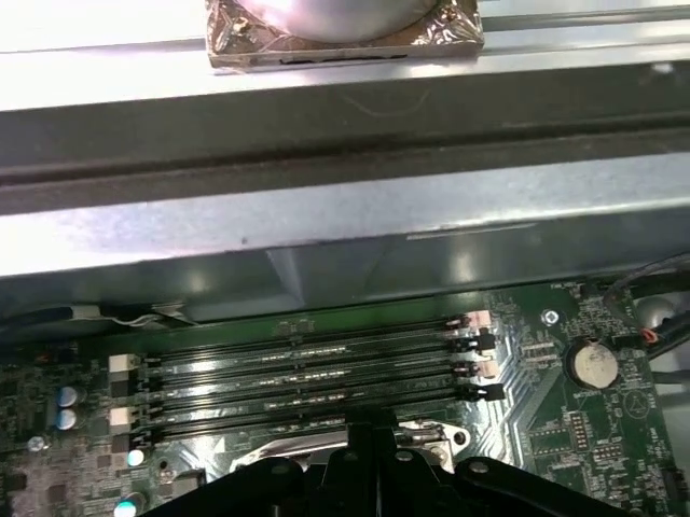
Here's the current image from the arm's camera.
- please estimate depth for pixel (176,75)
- Its depth is about 235 millimetres.
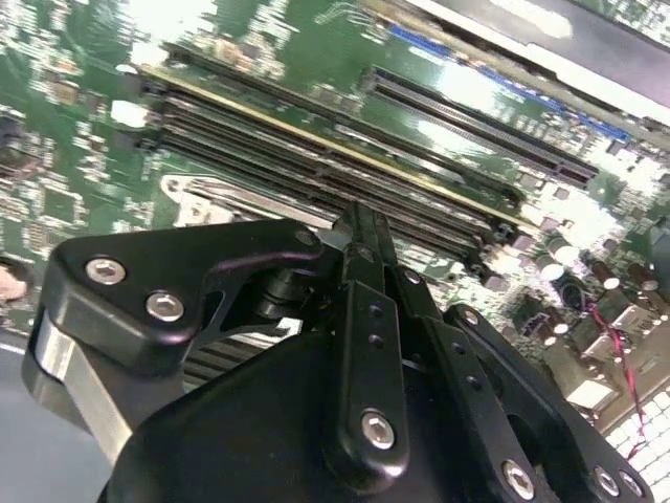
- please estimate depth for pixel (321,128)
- Its depth is about 135 millimetres.
